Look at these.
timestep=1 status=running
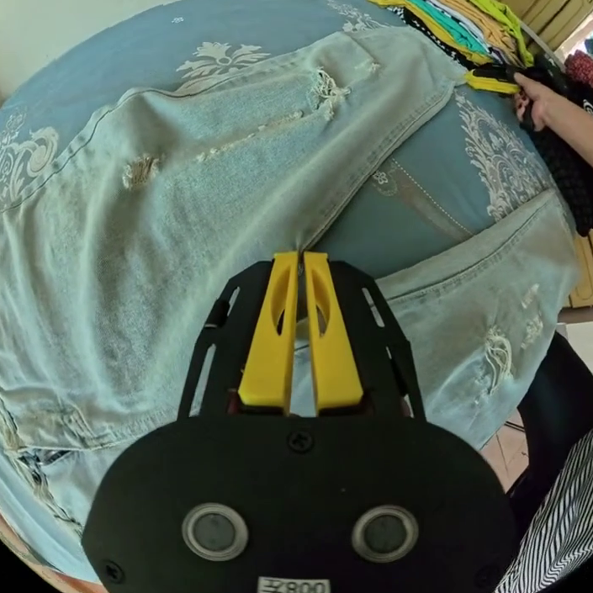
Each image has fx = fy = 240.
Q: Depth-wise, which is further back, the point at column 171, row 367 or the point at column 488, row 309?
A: the point at column 488, row 309
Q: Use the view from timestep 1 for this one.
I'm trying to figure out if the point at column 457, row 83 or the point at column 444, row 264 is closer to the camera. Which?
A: the point at column 444, row 264
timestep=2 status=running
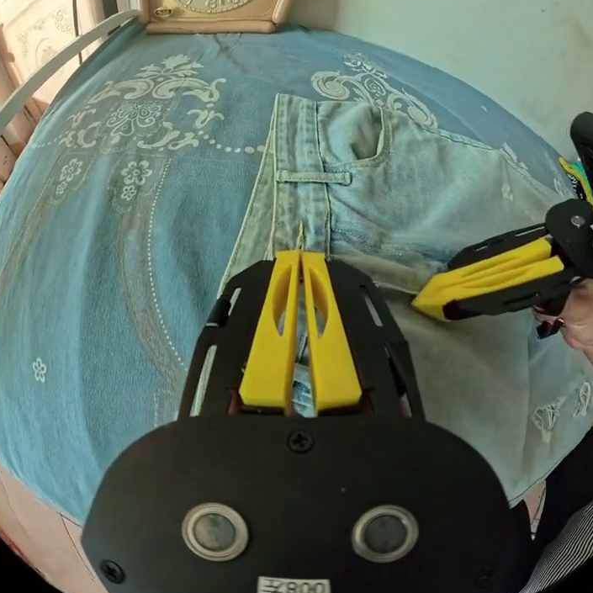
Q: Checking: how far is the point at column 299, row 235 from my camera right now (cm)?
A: 33.3 cm
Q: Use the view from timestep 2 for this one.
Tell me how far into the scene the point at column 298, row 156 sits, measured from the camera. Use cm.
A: 36.8 cm
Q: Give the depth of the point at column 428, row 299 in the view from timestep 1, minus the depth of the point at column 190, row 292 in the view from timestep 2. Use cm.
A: 5.5 cm
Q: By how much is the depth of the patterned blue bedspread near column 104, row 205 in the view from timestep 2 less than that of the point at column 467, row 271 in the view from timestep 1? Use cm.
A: 7.8 cm
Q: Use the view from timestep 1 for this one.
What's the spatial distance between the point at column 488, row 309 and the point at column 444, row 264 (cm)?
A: 15.5 cm
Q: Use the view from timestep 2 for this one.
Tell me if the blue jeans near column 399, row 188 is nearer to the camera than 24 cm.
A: no
